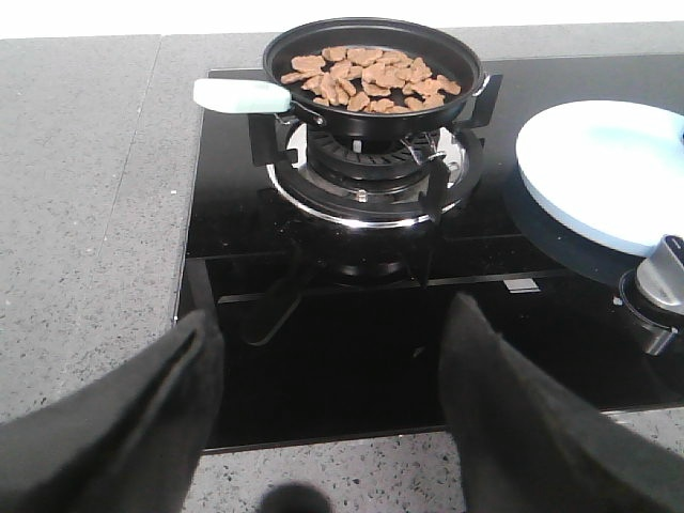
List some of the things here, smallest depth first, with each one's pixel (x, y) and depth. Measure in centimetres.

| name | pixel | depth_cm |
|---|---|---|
| black gas stove | [329, 309] | 33.9 |
| brown food piece | [384, 105] | 38.3 |
| brown food piece | [434, 100] | 38.9 |
| brown food piece | [359, 100] | 39.0 |
| brown food piece | [414, 104] | 39.1 |
| brown food piece | [342, 97] | 39.1 |
| brown food piece | [346, 86] | 39.9 |
| brown food piece | [371, 89] | 40.3 |
| brown food piece | [428, 88] | 40.5 |
| brown food piece | [327, 82] | 40.5 |
| brown food piece | [313, 83] | 40.6 |
| brown food piece | [452, 88] | 41.2 |
| brown food piece | [355, 72] | 42.3 |
| brown food piece | [340, 70] | 42.5 |
| black frying pan | [446, 55] | 43.3 |
| brown food piece | [299, 63] | 43.7 |
| brown food piece | [362, 57] | 44.1 |
| white plate | [611, 173] | 44.3 |
| brown food piece | [331, 53] | 44.8 |

